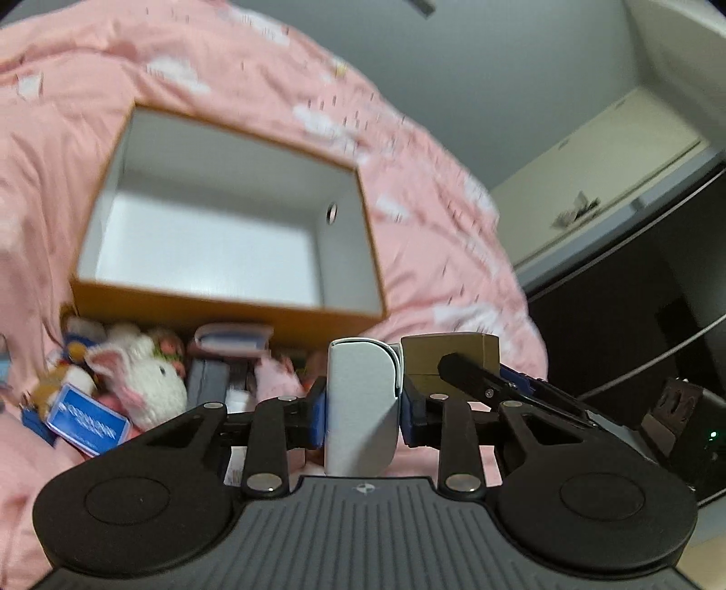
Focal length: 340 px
the depth at the surface at (349, 485) in cm? Leave out the unit.
6.1
Identify whichever of the surface at (463, 64) and the surface at (305, 292) lies farther from the camera.
surface at (463, 64)
Less than 10cm from the camera: is that where the surface at (74, 308) is?
no
Along the viewing direction, how far away is the surface at (333, 255) in cm? Leave out the unit.
44.3
distance camera the surface at (448, 97)
[cm] Leave out the unit.
195.4
Tell me the distance from the camera to the surface at (638, 187). [cm] Leave out the unit.
161.9
